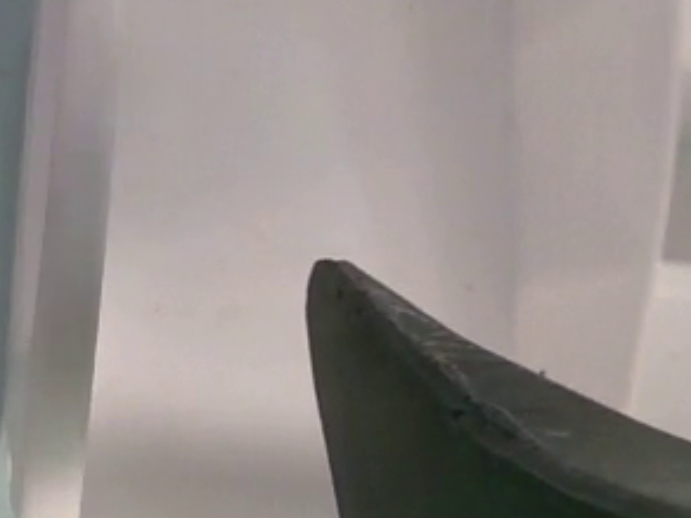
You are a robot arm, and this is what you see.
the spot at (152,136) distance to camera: 0.197 metres
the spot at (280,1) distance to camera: 0.212 metres
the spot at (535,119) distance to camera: 0.217 metres
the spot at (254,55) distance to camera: 0.209 metres
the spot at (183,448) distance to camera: 0.188 metres
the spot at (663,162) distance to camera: 0.184 metres
